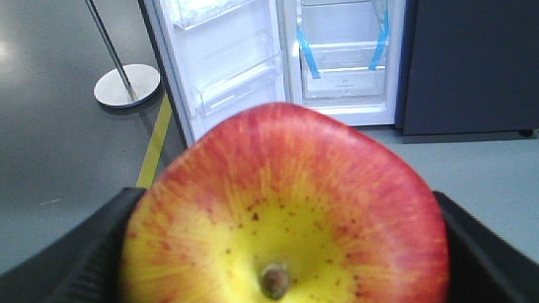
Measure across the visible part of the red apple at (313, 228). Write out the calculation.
True size ≈ 6.2 cm
Opposite edges: (127, 228), (445, 228)
Size in the image = 445 - 127 = 318 px
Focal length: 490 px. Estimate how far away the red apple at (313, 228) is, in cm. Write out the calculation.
Distance from the camera = focal length * true size / size in the image = 490 * 6.2 / 318 = 9.6 cm
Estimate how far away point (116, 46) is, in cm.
236.1
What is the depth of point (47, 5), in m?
2.759
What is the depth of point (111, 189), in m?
1.661
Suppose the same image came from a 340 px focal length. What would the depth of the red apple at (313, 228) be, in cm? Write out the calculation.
Distance from the camera = focal length * true size / size in the image = 340 * 6.2 / 318 = 6.6 cm
